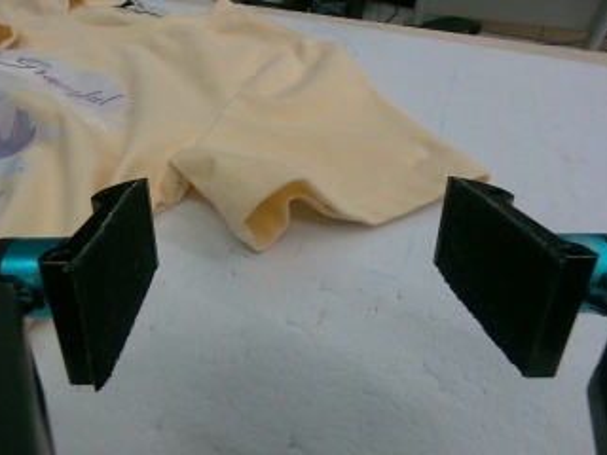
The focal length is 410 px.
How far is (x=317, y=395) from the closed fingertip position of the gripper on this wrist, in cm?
4.6

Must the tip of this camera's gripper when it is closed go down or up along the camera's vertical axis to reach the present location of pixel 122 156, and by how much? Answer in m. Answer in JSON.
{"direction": "up", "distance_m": 0.040}

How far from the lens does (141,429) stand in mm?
114

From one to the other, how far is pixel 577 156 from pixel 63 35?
0.35 metres

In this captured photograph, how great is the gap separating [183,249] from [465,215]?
0.11 m

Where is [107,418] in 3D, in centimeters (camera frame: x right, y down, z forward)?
(-5.7, 5.6, 11.5)

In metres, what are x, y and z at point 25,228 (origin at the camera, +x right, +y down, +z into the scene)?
(-0.109, 0.000, 0.151)

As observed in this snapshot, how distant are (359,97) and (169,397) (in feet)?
0.64

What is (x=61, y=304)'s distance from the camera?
0.223 feet

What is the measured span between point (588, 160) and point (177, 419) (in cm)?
22.9

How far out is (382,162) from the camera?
20.4 cm

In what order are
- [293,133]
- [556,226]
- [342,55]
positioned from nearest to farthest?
[556,226] → [293,133] → [342,55]

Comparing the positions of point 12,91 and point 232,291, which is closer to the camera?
point 232,291

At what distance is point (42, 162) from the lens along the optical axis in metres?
0.18

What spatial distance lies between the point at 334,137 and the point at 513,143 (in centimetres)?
9.7

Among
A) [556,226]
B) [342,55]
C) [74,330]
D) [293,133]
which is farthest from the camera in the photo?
[342,55]

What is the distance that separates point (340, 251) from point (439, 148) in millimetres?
83

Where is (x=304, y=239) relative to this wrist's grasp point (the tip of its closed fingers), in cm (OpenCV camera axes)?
(0.2, -0.1, 5.9)

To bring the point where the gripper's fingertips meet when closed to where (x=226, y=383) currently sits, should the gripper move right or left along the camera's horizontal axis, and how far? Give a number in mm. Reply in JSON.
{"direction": "left", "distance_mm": 21}

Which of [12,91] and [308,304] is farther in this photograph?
[12,91]

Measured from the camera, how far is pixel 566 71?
0.30m

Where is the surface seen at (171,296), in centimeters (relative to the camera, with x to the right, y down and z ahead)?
(-4.8, 2.5, 14.7)

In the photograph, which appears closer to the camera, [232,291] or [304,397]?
[304,397]

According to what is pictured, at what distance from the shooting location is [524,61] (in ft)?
1.01

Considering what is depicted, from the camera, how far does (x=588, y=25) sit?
1.40 metres

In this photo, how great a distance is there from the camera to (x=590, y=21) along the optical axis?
139.2 centimetres

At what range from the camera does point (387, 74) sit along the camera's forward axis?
28.5cm
